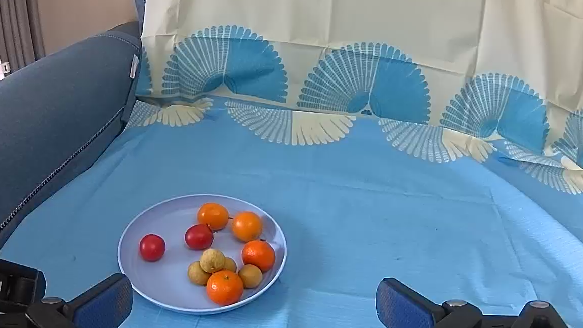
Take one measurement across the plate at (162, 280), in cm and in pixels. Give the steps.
Actual span ≈ 19.3 cm
Edges: (117, 254), (285, 254)
Span in the image = 285 - 117 = 168 px
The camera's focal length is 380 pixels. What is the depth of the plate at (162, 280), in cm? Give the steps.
Distance = focal length * actual span / span in the image = 380 * 19.3 / 168 = 43.7 cm
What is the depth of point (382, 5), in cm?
63.6
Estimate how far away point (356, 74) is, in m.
0.697
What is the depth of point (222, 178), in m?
0.576
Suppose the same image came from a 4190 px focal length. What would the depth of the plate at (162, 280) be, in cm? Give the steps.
Distance = focal length * actual span / span in the image = 4190 * 19.3 / 168 = 481.4 cm
